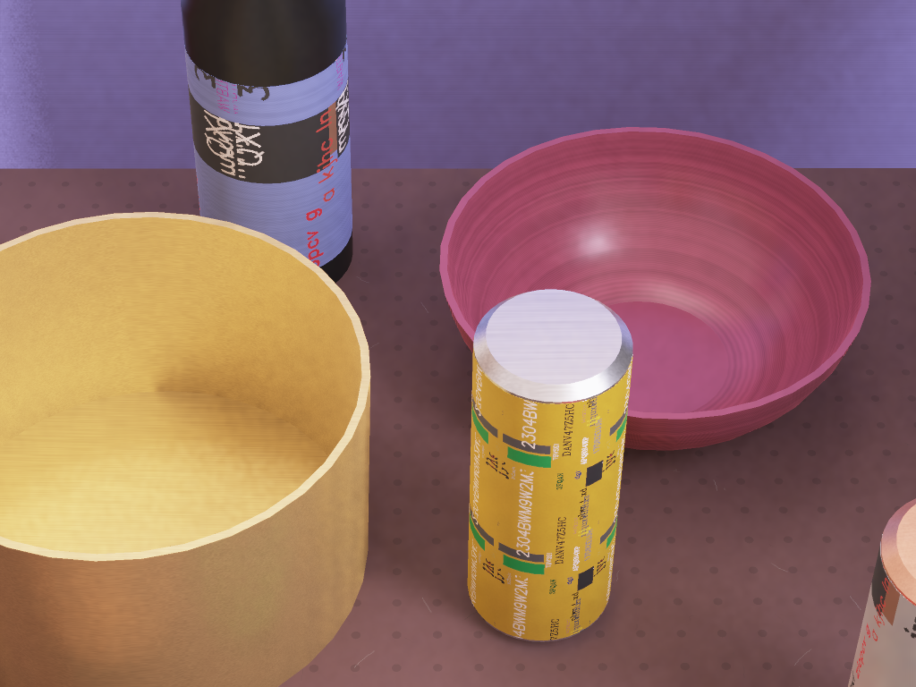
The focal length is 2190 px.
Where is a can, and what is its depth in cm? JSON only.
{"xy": [546, 462], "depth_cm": 72.8}
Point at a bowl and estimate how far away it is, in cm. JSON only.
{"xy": [675, 266], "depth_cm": 93.1}
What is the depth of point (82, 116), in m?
1.235
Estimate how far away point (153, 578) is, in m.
0.713
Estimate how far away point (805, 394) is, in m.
0.827
